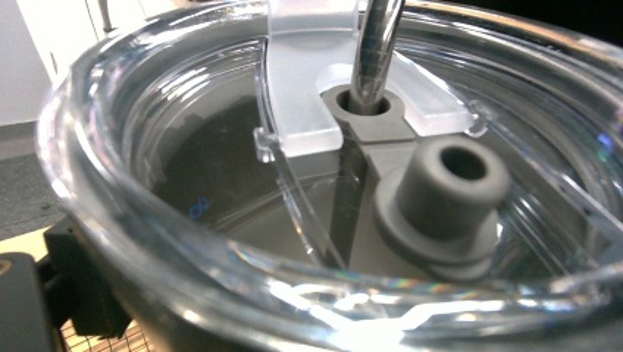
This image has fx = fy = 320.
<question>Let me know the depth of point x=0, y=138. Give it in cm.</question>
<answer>138.2</answer>
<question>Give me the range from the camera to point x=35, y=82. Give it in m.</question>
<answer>1.333</answer>
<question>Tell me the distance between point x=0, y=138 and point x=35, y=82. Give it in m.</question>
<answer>0.305</answer>
